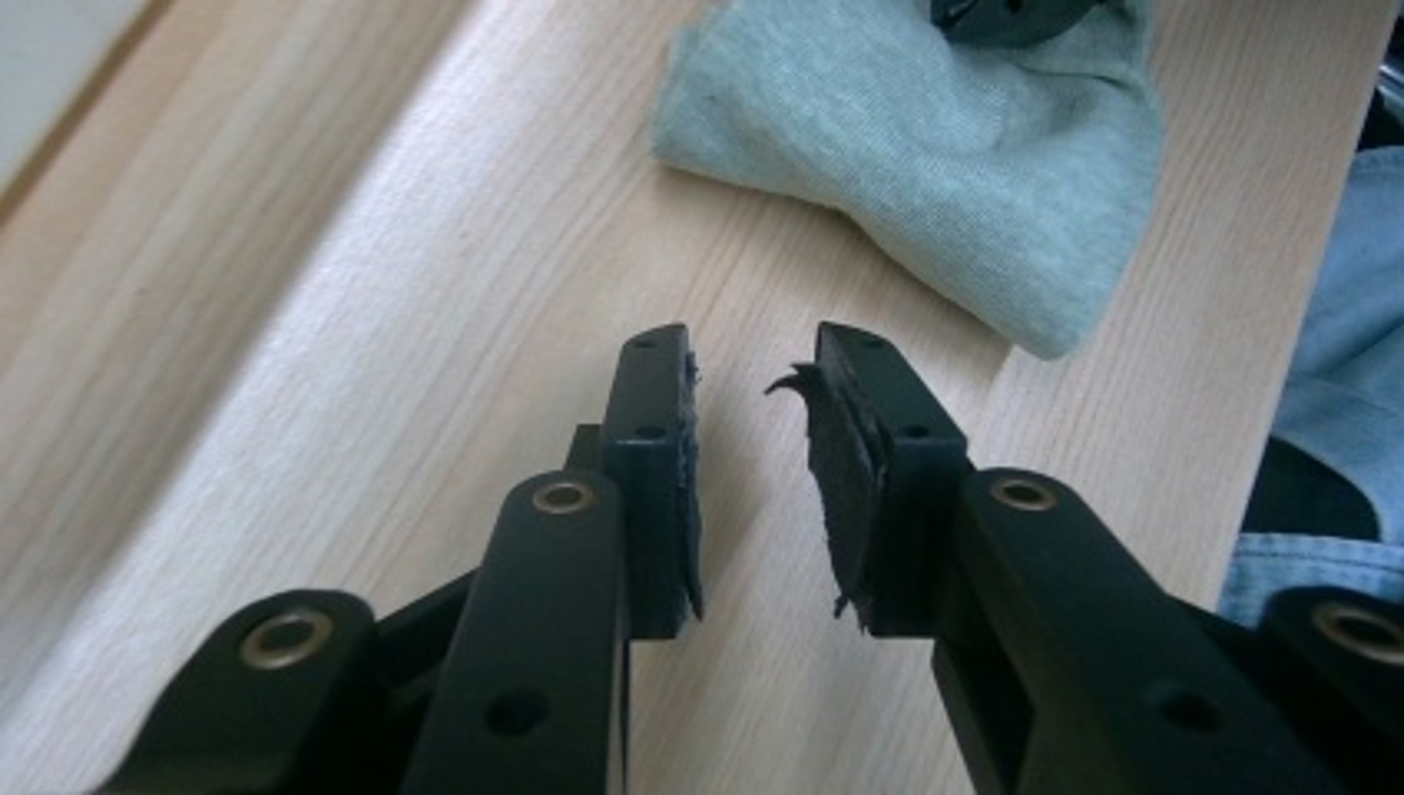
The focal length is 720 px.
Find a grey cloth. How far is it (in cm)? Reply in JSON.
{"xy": [981, 150], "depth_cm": 11.9}
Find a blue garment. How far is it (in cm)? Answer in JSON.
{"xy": [1339, 422], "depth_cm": 19.5}
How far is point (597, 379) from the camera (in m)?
0.12
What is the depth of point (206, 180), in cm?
11.9
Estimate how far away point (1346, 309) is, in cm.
23.7
